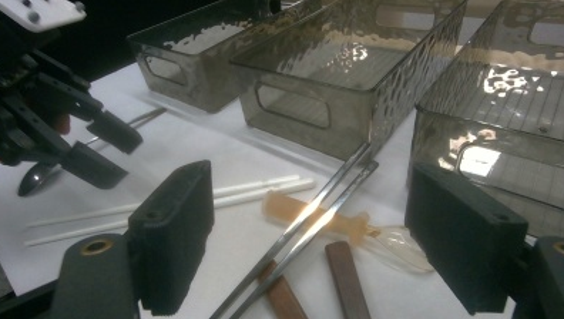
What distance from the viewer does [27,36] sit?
196 mm

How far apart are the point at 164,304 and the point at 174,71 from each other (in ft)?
1.173

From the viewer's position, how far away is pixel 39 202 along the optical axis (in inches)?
11.73

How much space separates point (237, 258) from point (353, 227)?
0.086 meters

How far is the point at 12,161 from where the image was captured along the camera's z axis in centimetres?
19.5

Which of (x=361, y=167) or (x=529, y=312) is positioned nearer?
(x=529, y=312)

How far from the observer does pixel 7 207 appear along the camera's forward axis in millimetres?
299

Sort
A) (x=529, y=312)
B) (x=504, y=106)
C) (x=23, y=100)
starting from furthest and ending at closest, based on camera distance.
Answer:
(x=504, y=106), (x=23, y=100), (x=529, y=312)

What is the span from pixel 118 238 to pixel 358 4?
1.558 feet

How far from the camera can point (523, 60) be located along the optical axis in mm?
364

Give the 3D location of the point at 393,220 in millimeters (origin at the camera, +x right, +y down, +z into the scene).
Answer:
(83, 45, 230)

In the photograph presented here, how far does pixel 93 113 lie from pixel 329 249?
223 mm

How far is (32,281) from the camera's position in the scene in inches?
9.07

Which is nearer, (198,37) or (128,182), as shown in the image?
(128,182)

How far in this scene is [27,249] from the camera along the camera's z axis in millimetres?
254

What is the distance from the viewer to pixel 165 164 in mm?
318

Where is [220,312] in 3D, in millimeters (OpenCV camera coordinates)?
(-38, 94, 190)

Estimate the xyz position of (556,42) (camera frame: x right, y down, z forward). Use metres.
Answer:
(0.302, -0.129, 0.339)

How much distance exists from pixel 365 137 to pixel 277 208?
0.306ft

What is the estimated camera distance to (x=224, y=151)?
322 millimetres

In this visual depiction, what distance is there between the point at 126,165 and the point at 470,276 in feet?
1.079

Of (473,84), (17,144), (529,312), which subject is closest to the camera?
(529,312)
